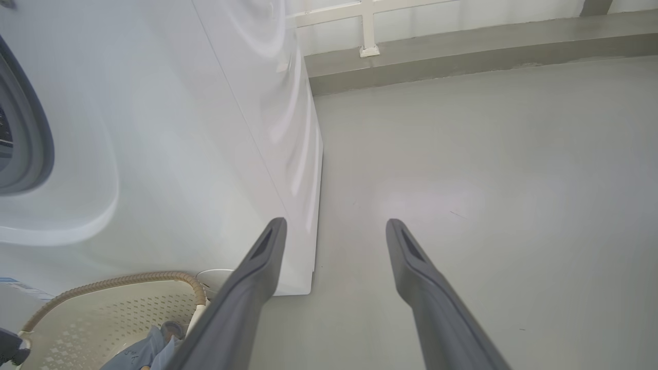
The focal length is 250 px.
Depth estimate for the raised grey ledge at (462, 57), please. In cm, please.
I'd estimate 82.3 cm.
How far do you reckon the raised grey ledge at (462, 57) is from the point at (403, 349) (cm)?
About 88.0 cm, straight-line.
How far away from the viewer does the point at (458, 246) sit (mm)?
That's 435 mm.
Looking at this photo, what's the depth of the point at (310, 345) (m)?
Around 0.369 m.
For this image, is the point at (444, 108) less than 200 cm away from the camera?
Yes
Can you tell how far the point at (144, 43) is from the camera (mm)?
137 mm from the camera.
